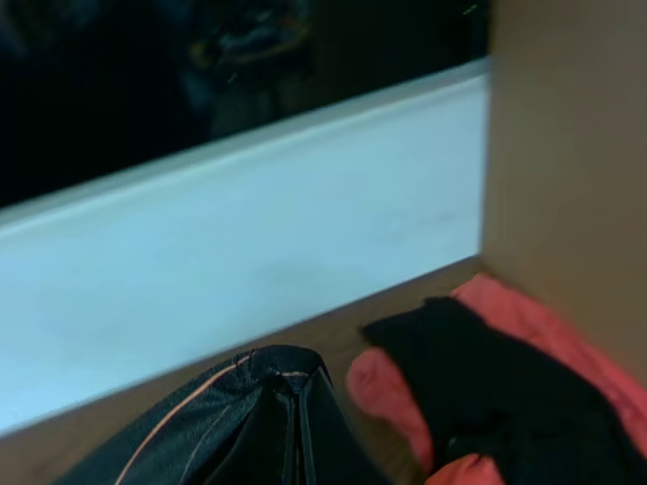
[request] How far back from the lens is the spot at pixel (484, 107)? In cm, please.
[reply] 72.0 centimetres
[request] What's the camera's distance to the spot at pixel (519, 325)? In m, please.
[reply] 0.754 metres
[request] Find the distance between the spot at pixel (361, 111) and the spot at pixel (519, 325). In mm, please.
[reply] 442 millimetres
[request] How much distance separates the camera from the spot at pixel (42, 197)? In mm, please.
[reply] 607 millimetres
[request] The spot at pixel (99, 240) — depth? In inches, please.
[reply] 24.1 inches
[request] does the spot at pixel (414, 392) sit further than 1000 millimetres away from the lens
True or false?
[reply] false
